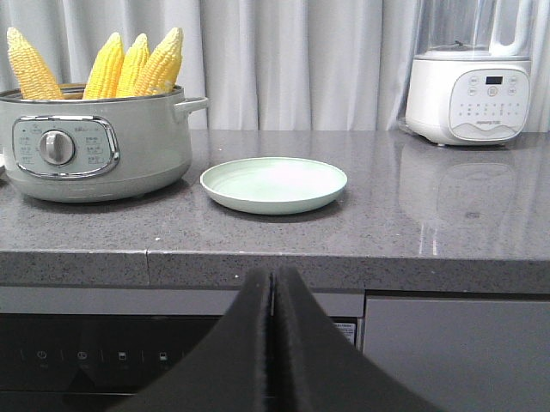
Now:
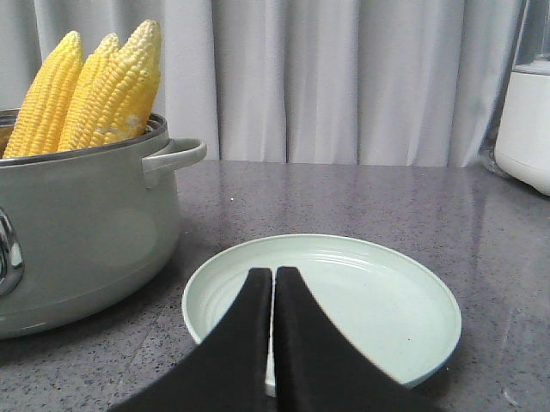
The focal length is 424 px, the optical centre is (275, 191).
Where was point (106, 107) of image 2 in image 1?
[154, 75]
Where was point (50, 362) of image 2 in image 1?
[131, 210]
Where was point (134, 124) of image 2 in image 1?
[168, 86]
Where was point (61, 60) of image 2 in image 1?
[111, 51]
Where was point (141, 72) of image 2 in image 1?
[173, 56]
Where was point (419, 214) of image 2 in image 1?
[347, 154]
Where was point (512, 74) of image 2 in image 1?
[413, 61]
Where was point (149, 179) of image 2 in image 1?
[177, 116]
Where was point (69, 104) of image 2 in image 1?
[118, 78]
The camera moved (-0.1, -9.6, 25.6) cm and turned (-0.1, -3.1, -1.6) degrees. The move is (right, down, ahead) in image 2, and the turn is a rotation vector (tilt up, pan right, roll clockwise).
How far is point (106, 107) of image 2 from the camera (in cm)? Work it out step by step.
In image 1: (154, 75)
Lens distortion: small
With the camera's turn undone = (154, 75) rotated by (0.1, 3.1, 1.6) degrees = (182, 73)
Shift in x = 182 - 106 = 76 px
Pixels from centre = 182 - 275 = -93 px
Depth = (focal length · move right - pixels from centre · move ahead) / shift = (424 · (-0.1) - (-93) · 25.6) / 76 = (-42.4 - (-2380.8)) / 76 = 2338.4 / 76 = 30.8 cm
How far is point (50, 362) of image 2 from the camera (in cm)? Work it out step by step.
In image 1: (131, 210)
Lens distortion: small
With the camera's turn undone = (131, 210) rotated by (0.1, 3.1, 1.6) degrees = (156, 205)
Shift in y = 205 - 362 = -157 px
Pixels from centre = 205 - 191 = 14 px
Depth = (focal length · move down - pixels from centre · move ahead) / shift = (424 · (-9.6) - 14 · 25.6) / (-157) = (-4070.4 - 358.4) / (-157) = -4428.8 / (-157) = 28.2 cm
